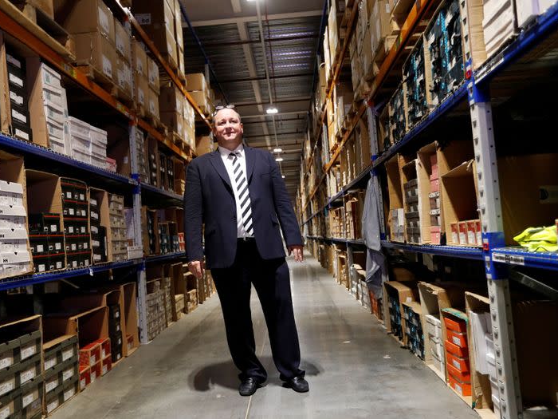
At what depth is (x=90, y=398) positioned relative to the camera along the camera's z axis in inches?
116

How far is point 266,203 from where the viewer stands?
282 cm

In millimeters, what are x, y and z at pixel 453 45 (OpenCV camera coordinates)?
(986, -922, 2410)

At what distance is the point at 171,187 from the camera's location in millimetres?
6298

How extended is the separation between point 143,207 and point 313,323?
2451 millimetres

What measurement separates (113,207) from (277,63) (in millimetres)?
7337

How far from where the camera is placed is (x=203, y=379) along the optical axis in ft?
10.5

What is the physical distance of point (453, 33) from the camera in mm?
2396

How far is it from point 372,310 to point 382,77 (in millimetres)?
2822

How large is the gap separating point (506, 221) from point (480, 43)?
0.89m

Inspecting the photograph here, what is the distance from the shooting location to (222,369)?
3.41m

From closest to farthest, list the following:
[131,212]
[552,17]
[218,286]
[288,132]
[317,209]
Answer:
1. [552,17]
2. [218,286]
3. [131,212]
4. [317,209]
5. [288,132]

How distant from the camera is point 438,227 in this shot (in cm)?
287

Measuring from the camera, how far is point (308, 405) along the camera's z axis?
2.57m

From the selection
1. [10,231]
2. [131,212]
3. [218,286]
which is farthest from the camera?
[131,212]

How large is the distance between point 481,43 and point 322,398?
2207 millimetres

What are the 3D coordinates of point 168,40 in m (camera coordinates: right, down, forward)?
(-1.52, -2.33, 5.79)

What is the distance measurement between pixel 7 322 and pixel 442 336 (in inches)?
107

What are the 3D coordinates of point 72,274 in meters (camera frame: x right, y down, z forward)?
(-1.51, 0.47, 3.06)

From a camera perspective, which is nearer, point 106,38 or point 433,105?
point 433,105

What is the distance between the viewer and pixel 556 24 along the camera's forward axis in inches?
58.0

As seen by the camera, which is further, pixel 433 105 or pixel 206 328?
pixel 206 328

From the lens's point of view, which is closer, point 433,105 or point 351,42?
point 433,105
